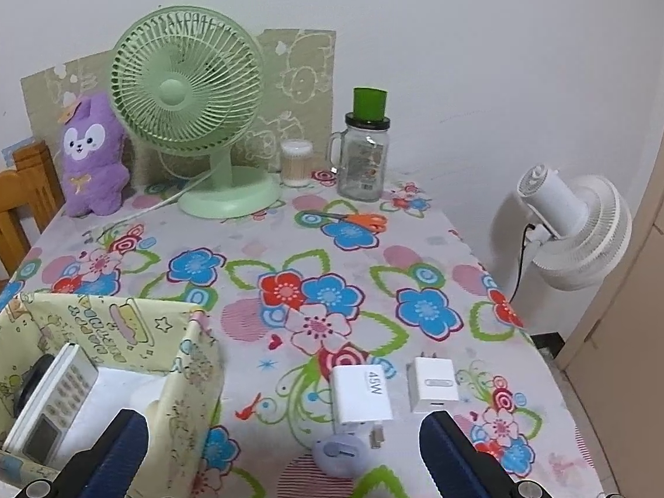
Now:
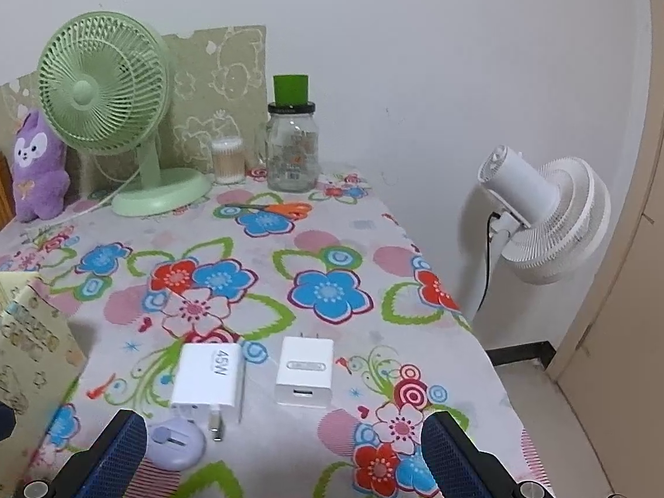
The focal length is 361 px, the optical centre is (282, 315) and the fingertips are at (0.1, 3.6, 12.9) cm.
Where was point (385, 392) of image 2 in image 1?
[486, 399]
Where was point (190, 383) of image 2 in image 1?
[353, 403]
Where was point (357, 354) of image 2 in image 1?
[462, 368]
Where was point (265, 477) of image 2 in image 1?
[417, 473]
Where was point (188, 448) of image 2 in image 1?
[358, 458]
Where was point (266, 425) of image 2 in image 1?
[408, 432]
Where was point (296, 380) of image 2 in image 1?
[433, 395]
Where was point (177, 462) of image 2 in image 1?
[350, 470]
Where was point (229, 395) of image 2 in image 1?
[389, 411]
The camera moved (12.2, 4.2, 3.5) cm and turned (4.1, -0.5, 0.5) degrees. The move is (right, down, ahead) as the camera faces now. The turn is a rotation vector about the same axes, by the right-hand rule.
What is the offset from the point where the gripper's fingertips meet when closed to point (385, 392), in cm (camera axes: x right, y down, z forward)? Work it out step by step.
Match in image 1: (486, 399)
Lens distortion: too large to triangulate
Depth ~ 25.4 cm
Right of the camera ~ 7.6 cm
Down from the camera ~ 5.7 cm
From the fingertips = (right, down, depth) - fingertips = (7.6, 5.7, 25.4) - (0.1, 3.6, 12.9) = (7.5, 2.1, 12.5) cm
Between the fingers? no
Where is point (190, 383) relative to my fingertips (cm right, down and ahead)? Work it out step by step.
Match in image 1: (353, 403)
Lens distortion: small
Without the rotation = (353, 403) rotated by (-4.1, 0.5, -0.5) degrees = (359, 430)
Disparity in x = 359 - 190 = 169 px
Pixels from centre = 359 - 282 = 77 px
Depth = (focal length * move right - pixels from centre * move ahead) / disparity = (361 * 12.2 - 77 * 3.5) / 169 = (4404.2 - 269.5) / 169 = 4134.7 / 169 = 24.5 cm
Right of the camera ~ -6.4 cm
Down from the camera ~ 4.8 cm
From the fingertips = (right, down, depth) - fingertips = (-6.4, 4.8, 24.5) - (0.1, 3.6, 12.9) = (-6.5, 1.2, 11.6) cm
Between the fingers? no
